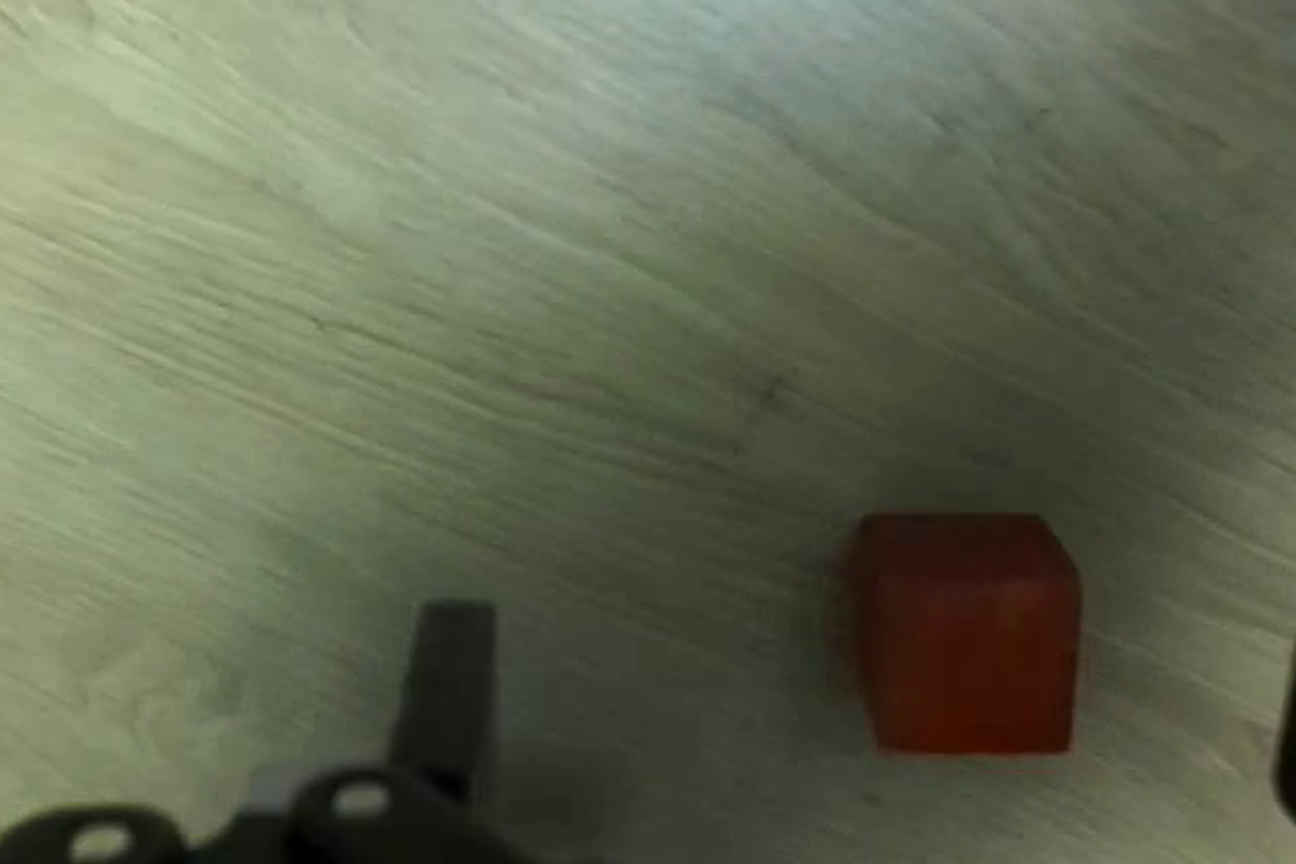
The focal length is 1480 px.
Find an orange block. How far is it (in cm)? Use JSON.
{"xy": [974, 659], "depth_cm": 28.9}
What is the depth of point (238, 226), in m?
0.317
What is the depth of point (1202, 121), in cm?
29.6
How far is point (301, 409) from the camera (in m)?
0.328
